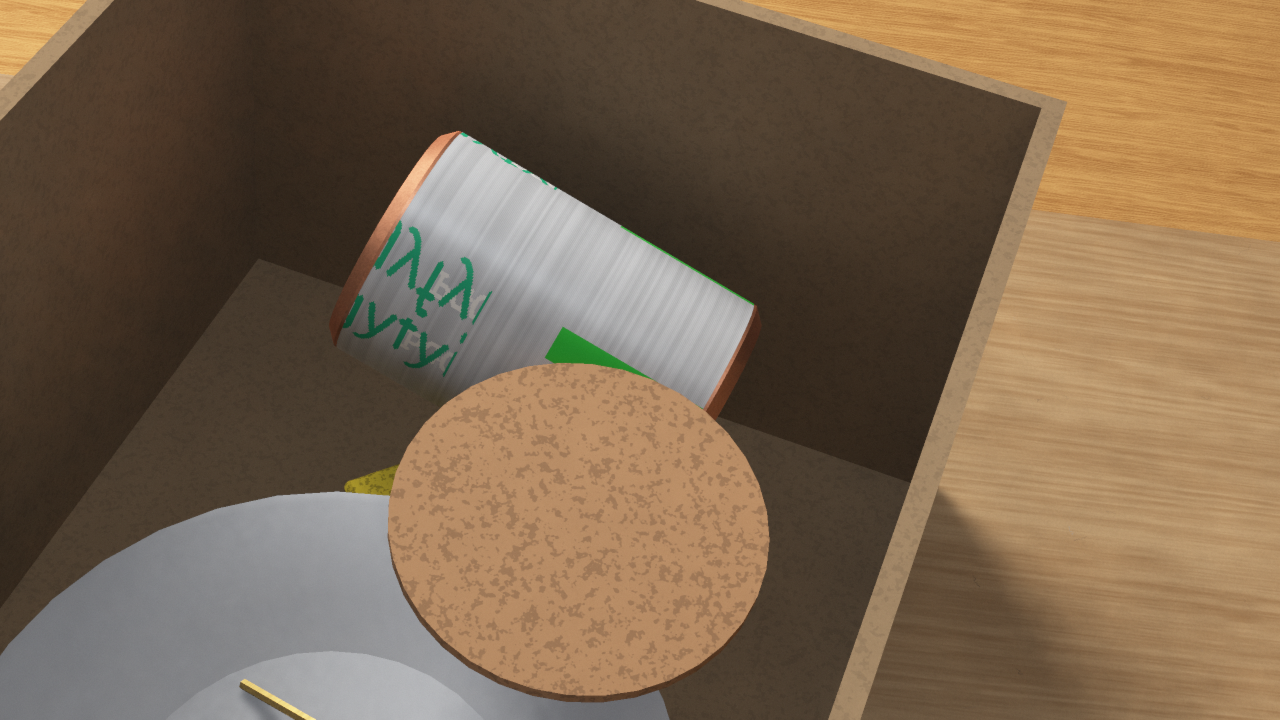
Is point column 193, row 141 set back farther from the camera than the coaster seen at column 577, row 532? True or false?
true
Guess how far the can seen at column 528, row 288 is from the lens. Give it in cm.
56.6 centimetres
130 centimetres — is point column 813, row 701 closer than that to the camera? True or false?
true
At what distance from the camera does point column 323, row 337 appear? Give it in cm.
70.5 centimetres
